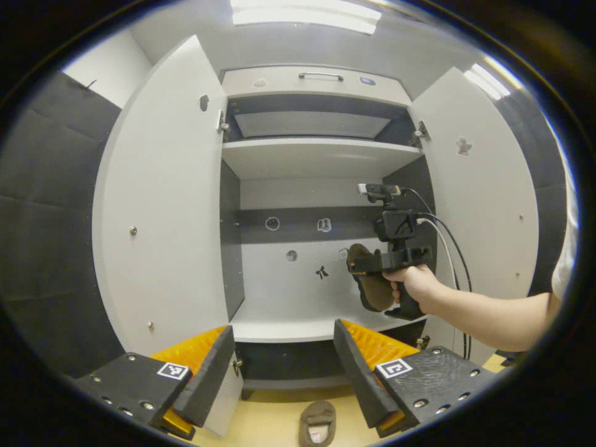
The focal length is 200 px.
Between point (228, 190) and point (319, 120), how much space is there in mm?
361

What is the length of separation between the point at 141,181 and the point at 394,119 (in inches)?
25.21

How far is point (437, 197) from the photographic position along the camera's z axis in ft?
1.228

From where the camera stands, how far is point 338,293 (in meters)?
0.604

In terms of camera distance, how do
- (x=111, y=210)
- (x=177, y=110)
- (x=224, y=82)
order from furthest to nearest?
1. (x=224, y=82)
2. (x=177, y=110)
3. (x=111, y=210)

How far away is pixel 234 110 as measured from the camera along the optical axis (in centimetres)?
42.5

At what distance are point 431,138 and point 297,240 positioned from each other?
50.2 centimetres

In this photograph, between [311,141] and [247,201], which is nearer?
[311,141]

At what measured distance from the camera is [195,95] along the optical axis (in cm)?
20.5

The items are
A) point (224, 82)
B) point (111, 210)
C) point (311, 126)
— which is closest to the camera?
point (111, 210)

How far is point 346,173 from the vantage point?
0.589m

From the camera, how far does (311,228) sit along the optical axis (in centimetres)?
61.2

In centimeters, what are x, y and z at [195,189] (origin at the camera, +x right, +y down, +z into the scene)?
(-14.3, -5.6, 25.0)

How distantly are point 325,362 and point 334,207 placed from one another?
22.07 inches

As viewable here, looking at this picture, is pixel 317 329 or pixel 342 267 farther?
pixel 342 267

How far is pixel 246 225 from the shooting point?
23.15 inches

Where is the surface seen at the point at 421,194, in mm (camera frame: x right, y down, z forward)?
(321, -84, 435)

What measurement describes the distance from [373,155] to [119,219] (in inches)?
19.88

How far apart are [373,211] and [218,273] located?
530 millimetres

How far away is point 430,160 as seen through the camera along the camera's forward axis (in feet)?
1.230

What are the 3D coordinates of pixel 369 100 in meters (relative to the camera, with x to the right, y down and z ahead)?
(0.198, -0.362, 0.401)

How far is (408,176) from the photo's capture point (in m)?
0.485

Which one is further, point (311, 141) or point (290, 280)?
point (290, 280)
